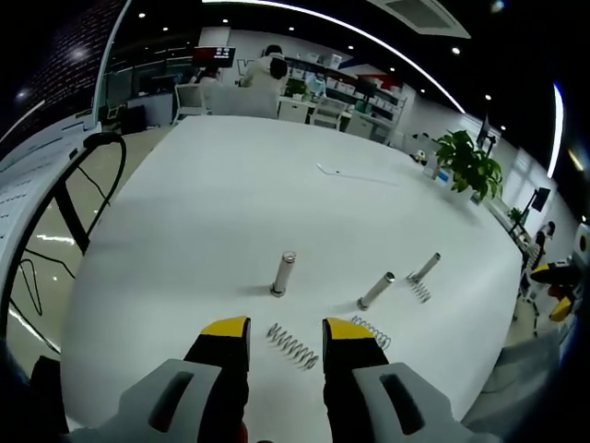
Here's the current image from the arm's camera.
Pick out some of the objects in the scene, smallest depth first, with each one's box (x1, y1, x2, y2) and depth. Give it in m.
- metal spring: [266, 323, 319, 369], 0.151 m
- metal spring: [350, 316, 391, 351], 0.174 m
- metal pin: [270, 251, 296, 297], 0.190 m
- metal pin: [357, 272, 395, 310], 0.200 m
- metal pin: [411, 253, 441, 281], 0.221 m
- metal spring: [407, 274, 431, 304], 0.240 m
- white chair: [207, 86, 278, 119], 0.868 m
- white chair: [173, 84, 206, 124], 1.595 m
- white chair: [278, 102, 309, 124], 2.428 m
- white chair: [310, 97, 348, 130], 2.531 m
- green potted plant: [285, 78, 307, 100], 2.821 m

